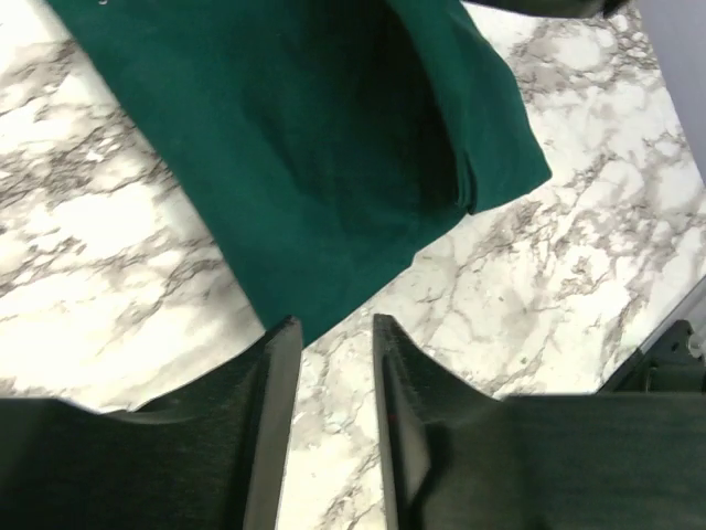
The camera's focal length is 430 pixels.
How far is the point at (71, 20) from me, looking through this camera?
=> 25.7 centimetres
Which is the far one, the point at (669, 119) or the point at (554, 233)?
=> the point at (669, 119)
What is the direct line distance between the point at (554, 233) and the point at (590, 43)?
=> 24.0 centimetres
Which of these is closer to the viewer: the point at (22, 64) or the point at (590, 43)?
=> the point at (22, 64)
How much is the distance from the point at (71, 20) to the point at (419, 462)?
=> 32.4 centimetres
the depth at the point at (571, 330)?
=> 44.9 centimetres
What is the distance between the camera and the point at (419, 462)?
=> 4.9 centimetres
